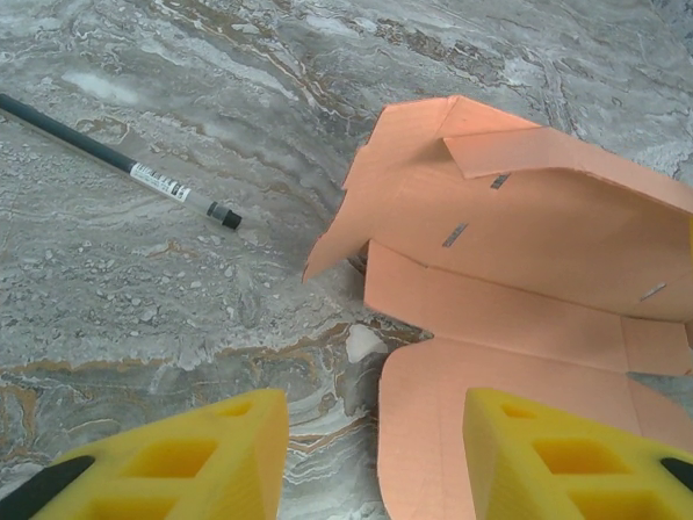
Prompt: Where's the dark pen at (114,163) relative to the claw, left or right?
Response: left

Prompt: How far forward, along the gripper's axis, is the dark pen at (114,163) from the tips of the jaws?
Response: 13.4 centimeters

